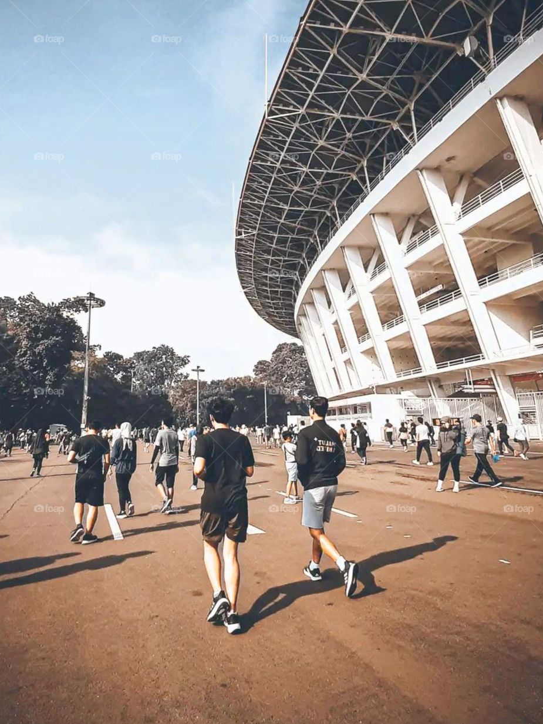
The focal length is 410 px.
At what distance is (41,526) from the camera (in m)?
7.25

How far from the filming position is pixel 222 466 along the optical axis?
11.9 ft

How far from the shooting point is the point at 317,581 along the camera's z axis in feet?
14.2

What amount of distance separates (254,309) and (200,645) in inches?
2445

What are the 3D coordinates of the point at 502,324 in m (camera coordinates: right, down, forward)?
(13.30, -2.17, 23.74)

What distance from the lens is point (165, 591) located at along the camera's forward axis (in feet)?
13.7

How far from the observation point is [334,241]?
34491mm

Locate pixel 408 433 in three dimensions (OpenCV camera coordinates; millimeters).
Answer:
(8255, 4278, 24960)

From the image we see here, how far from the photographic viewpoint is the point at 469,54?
66.3ft

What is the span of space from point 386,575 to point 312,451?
1560mm

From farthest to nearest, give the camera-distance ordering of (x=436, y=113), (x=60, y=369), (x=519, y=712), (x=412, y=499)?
(x=60, y=369) > (x=436, y=113) > (x=412, y=499) > (x=519, y=712)

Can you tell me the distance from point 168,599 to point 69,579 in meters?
1.42

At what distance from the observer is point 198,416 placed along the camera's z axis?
2555 inches

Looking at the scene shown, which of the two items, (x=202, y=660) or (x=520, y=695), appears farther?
(x=202, y=660)

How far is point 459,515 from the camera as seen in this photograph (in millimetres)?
7261

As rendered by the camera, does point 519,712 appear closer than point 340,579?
Yes

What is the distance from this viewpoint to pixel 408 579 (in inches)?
168

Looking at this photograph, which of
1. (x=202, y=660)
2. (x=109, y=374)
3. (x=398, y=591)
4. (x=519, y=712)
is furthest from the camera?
(x=109, y=374)

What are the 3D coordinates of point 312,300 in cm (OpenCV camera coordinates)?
(469, -705, 4700)

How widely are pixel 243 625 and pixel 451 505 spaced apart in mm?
6190

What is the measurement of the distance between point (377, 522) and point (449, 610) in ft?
11.3

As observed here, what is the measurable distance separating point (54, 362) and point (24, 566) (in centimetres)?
4043
